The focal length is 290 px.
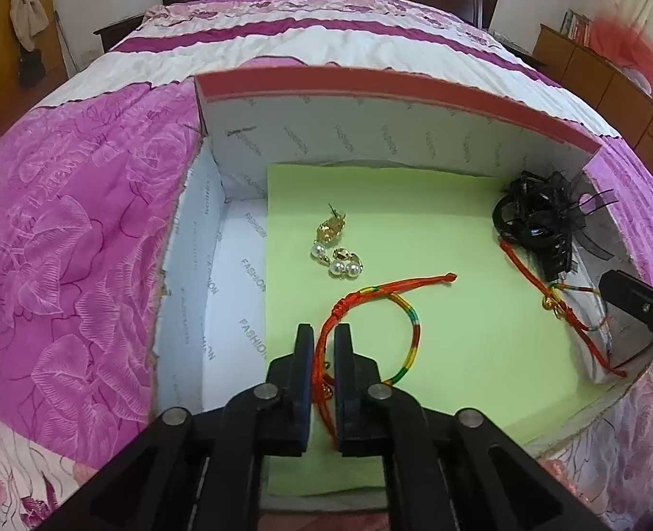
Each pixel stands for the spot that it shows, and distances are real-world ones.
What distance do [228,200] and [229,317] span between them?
7.9 centimetres

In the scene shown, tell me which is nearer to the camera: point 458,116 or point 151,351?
point 151,351

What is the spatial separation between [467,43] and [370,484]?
1101mm

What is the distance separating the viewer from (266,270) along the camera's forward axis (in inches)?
5.96

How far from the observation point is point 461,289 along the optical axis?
0.504 feet

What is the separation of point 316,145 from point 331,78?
4.2cm

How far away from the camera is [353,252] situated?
0.16 m

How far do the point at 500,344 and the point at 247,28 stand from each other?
2.481 feet

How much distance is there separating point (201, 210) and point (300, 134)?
6.5 cm

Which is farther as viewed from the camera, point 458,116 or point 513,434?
point 458,116

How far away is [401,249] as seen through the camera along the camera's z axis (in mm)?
164

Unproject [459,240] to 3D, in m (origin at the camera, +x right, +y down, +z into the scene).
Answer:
(0.084, -0.016, 0.172)

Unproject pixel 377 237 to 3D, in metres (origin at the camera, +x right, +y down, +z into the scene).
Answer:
(0.029, -0.016, 0.167)

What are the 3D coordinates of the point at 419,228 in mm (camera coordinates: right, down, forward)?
(57, -22, 173)

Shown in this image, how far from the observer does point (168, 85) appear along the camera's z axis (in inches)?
11.01

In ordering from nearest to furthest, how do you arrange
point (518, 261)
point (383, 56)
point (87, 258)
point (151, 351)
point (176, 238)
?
point (151, 351) → point (176, 238) → point (87, 258) → point (518, 261) → point (383, 56)

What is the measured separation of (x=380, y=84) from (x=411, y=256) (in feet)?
0.31

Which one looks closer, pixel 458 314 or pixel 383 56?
pixel 458 314

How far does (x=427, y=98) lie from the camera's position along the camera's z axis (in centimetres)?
12.6

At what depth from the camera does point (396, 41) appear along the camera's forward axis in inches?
18.17

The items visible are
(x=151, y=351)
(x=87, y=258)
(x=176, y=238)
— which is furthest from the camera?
(x=87, y=258)

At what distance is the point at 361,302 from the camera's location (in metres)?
0.14

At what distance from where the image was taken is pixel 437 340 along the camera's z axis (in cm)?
13.7
